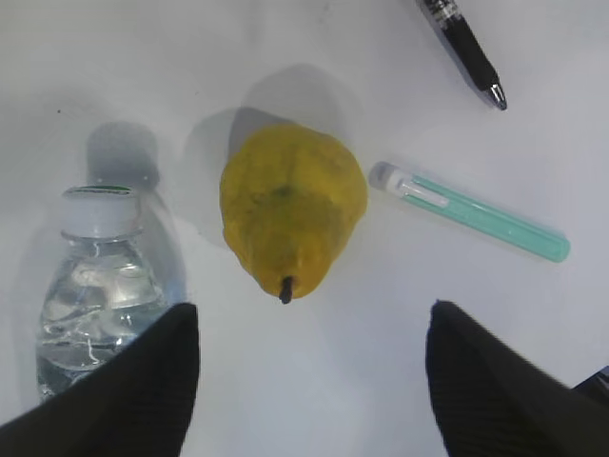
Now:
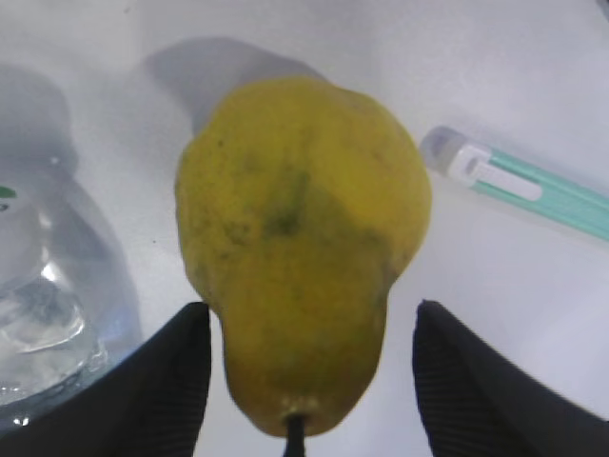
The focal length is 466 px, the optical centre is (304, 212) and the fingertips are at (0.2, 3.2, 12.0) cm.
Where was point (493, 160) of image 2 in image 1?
[414, 181]
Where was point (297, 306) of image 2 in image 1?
[289, 226]
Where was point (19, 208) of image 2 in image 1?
[134, 194]
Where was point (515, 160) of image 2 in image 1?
[428, 182]
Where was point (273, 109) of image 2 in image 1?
[276, 134]
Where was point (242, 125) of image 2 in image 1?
[259, 142]
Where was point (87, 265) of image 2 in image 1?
[155, 248]
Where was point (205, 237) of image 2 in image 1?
[238, 203]
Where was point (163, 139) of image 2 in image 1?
[210, 167]
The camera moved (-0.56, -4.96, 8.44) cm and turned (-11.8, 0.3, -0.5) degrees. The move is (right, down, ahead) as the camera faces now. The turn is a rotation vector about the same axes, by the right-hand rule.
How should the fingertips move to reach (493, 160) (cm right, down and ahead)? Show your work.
Match in image 1: (414, 181)
Lens distortion: small
Without the rotation = (414, 181) rotated by (11.8, -0.3, 0.5) degrees = (416, 83)
Shift in x = 416 - 493 = -77 px
Pixels from centre = 416 - 304 = 112 px
Depth = (focal length * move right - pixels from centre * move ahead) / shift = (466 * (-0.56) - 112 * 8.44) / (-77) = (-260.96 - 945.28) / (-77) = -1206.24 / (-77) = 15.7 cm
Right of the camera = (x - centre x) * depth / focal length = (493 - 304) * 15.7 / 466 = 6.4 cm
Down from the camera = (y - centre y) * depth / focal length = (160 - 212) * 15.7 / 466 = -1.8 cm
From the fingertips = (right, down, depth) - fingertips = (6.4, -1.8, 15.7) - (0.2, 3.2, 12.0) = (6.2, -5.0, 3.7) cm
Between the fingers? no
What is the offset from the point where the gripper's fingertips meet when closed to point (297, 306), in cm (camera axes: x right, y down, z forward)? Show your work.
Match in image 1: (289, 226)
Lens distortion: small
Without the rotation = (289, 226) rotated by (11.8, -0.3, 0.5) degrees = (287, 129)
Shift in y = 129 - 306 = -177 px
Pixels from centre = 129 - 212 = -83 px
Depth = (focal length * move down - pixels from centre * move ahead) / shift = (466 * (-4.96) - (-83) * 8.44) / (-177) = (-2311.36 - (-700.52)) / (-177) = -1610.84 / (-177) = 9.1 cm
Right of the camera = (x - centre x) * depth / focal length = (297 - 304) * 9.1 / 466 = -0.1 cm
Down from the camera = (y - centre y) * depth / focal length = (306 - 212) * 9.1 / 466 = 1.8 cm
From the fingertips = (right, down, depth) - fingertips = (-0.1, 1.8, 9.1) - (0.2, 3.2, 12.0) = (-0.3, -1.4, -2.9) cm
Between the fingers? no
